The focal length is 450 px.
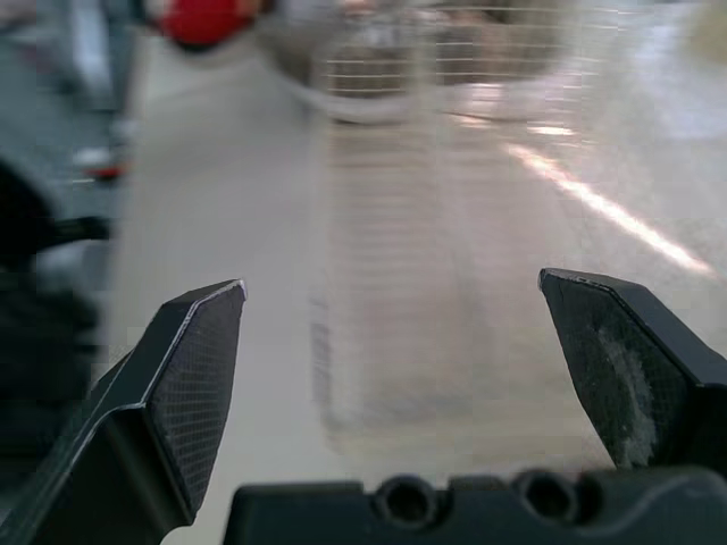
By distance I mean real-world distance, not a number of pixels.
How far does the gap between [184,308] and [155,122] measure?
41.4cm

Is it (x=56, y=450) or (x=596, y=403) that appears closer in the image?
(x=56, y=450)

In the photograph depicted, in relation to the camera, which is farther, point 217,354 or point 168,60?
point 168,60

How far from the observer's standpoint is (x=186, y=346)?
2.80 inches

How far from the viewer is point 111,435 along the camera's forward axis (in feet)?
0.189

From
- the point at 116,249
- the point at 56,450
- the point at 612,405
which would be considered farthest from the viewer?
the point at 116,249

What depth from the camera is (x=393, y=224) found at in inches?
14.50

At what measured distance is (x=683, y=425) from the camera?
61mm

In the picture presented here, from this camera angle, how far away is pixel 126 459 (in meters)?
0.060

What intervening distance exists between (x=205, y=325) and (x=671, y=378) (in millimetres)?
74

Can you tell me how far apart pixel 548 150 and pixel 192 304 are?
1.322 ft

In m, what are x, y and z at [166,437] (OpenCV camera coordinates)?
(-0.028, 0.024, 0.062)

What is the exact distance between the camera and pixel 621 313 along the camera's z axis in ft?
0.235

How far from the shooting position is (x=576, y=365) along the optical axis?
88 millimetres

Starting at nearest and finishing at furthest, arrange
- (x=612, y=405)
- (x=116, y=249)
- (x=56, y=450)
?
(x=56, y=450), (x=612, y=405), (x=116, y=249)

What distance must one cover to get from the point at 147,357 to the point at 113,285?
0.320 metres

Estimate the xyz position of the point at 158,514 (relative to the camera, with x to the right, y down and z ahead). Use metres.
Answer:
(-0.031, 0.036, 0.065)

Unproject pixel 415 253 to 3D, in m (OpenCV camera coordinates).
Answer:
(0.041, -0.015, 0.356)

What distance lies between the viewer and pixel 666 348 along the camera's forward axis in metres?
0.063

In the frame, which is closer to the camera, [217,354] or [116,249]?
[217,354]

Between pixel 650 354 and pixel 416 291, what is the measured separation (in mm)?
274

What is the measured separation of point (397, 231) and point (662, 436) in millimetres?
308

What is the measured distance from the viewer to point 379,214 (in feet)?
1.222
